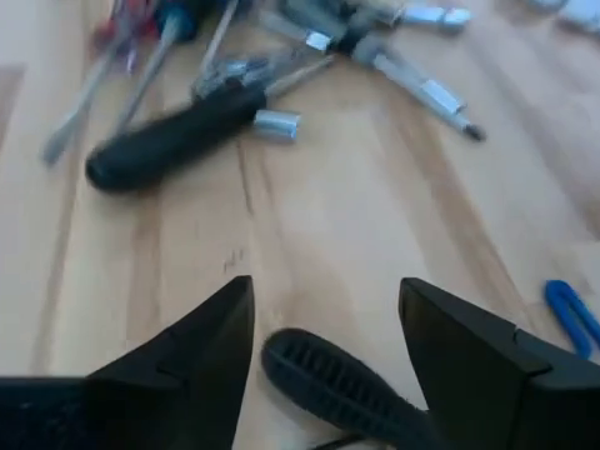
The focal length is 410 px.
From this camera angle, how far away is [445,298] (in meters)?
0.090

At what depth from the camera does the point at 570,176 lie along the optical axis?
0.878ft

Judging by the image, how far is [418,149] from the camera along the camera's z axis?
266 millimetres

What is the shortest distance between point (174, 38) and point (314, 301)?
0.728 ft

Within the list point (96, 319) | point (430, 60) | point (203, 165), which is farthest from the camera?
point (430, 60)

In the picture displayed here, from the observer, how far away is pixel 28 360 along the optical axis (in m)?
0.163

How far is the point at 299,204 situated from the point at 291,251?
32mm

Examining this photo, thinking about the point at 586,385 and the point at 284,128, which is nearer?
the point at 586,385

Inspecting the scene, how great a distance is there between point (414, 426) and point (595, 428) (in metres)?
0.115

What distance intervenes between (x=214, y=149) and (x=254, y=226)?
62 millimetres

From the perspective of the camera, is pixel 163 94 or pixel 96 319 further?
pixel 163 94

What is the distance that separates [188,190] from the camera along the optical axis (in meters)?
0.224

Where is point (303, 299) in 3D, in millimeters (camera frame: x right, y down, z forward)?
(1, 36, 194)

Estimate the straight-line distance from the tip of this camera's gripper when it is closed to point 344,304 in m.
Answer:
0.089

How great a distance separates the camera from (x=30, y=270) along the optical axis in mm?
185

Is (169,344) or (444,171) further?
(444,171)

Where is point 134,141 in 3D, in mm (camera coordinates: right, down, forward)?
(-84, -42, 204)

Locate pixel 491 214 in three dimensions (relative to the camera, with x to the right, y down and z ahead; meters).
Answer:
(0.113, -0.006, 0.240)

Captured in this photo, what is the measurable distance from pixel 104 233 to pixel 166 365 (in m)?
0.163

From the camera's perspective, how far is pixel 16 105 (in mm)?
246

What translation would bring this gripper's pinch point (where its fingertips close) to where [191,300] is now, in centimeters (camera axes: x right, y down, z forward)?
(-5.8, 1.6, 7.8)

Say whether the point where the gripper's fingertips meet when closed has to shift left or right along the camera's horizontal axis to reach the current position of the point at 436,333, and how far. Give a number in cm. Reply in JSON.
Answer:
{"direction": "right", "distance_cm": 2.0}

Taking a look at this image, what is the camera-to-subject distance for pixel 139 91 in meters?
0.264

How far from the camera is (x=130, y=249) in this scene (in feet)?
0.650

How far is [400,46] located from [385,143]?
12.1 centimetres

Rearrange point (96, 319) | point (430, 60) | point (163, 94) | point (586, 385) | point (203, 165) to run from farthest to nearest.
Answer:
point (430, 60), point (163, 94), point (203, 165), point (96, 319), point (586, 385)

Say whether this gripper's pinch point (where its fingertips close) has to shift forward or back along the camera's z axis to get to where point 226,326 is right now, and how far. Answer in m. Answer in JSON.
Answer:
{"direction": "back", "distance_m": 0.034}
